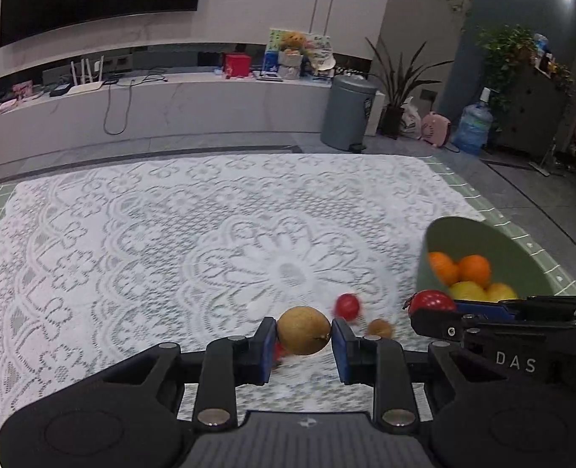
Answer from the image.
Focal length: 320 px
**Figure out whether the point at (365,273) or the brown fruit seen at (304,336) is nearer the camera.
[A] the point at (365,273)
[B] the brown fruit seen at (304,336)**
B

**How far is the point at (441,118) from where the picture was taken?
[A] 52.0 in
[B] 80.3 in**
B

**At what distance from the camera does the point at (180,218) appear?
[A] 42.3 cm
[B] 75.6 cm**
A

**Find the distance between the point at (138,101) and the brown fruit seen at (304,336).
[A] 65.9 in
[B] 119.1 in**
A

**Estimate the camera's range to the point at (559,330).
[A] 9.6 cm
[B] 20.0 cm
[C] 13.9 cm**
A

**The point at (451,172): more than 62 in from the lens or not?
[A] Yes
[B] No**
B

